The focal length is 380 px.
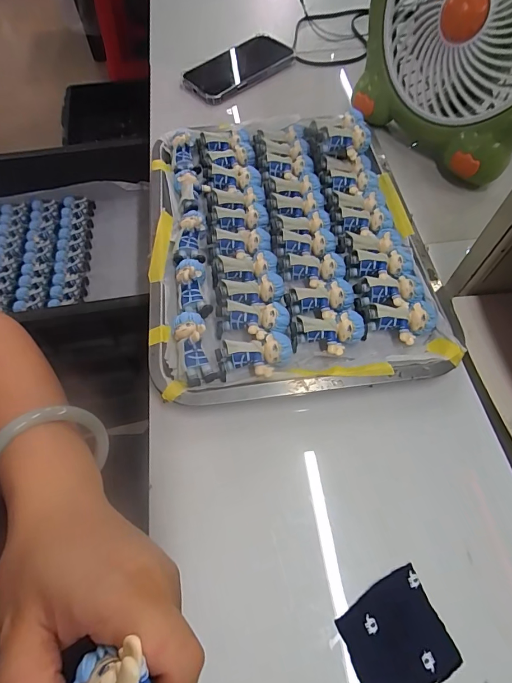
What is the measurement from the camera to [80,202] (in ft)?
2.639

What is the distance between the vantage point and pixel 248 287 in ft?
1.079

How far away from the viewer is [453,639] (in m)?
0.234

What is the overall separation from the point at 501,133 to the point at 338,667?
0.464 metres

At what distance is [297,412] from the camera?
304 millimetres

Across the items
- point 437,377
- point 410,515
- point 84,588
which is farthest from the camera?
point 437,377

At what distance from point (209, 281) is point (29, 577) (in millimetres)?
269

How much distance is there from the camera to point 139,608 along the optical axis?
0.133 m

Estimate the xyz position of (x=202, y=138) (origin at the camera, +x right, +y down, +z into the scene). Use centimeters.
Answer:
(-6.1, -23.1, 42.8)

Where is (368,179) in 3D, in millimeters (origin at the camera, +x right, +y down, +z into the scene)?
(119, -170, 396)

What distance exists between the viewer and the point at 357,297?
0.339m

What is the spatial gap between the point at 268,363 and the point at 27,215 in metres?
0.750

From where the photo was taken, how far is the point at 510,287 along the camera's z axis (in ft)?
1.108

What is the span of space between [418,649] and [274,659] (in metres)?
0.089

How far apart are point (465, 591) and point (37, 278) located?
2.558 ft

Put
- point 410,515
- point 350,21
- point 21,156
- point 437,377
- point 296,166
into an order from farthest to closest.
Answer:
1. point 21,156
2. point 350,21
3. point 296,166
4. point 437,377
5. point 410,515

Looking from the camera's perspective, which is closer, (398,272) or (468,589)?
(468,589)

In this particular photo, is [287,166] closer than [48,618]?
No

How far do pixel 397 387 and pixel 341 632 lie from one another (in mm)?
171

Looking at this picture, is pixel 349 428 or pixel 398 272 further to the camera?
pixel 398 272

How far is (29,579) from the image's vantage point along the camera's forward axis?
142mm

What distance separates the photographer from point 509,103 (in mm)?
352

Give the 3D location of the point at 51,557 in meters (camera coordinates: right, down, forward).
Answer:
(-0.079, 0.083, 0.146)
